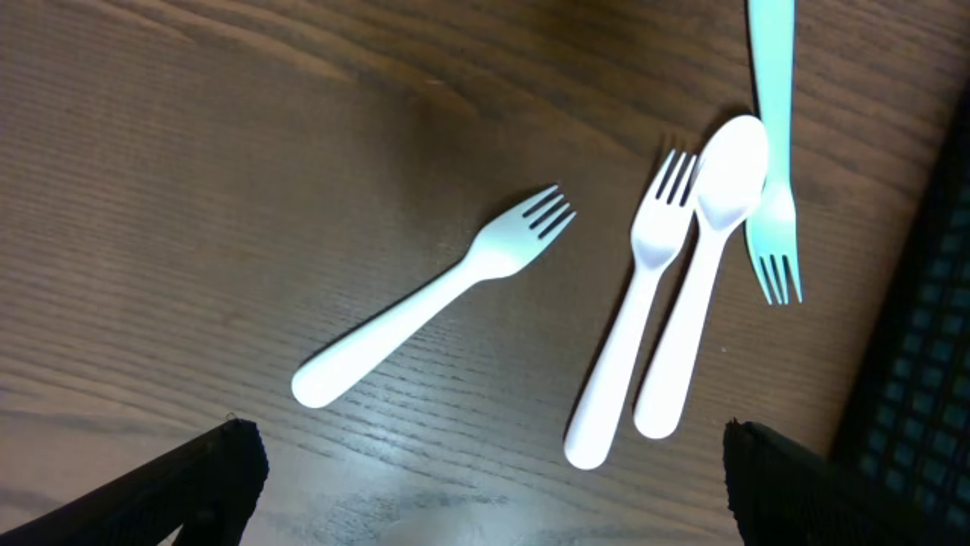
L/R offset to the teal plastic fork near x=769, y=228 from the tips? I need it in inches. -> right: 5.4 inches
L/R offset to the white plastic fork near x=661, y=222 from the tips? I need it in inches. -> right: 3.3 inches
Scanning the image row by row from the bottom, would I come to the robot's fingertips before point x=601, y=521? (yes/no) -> no
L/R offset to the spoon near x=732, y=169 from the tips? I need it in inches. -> right: 4.6 inches
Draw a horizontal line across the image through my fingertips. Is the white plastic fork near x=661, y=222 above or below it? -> above
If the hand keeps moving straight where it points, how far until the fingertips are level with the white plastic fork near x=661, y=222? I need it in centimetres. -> 15.3 centimetres
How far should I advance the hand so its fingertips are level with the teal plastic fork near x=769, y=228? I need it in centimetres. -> 15.4 centimetres
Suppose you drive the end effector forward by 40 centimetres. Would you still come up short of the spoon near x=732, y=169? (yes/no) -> no
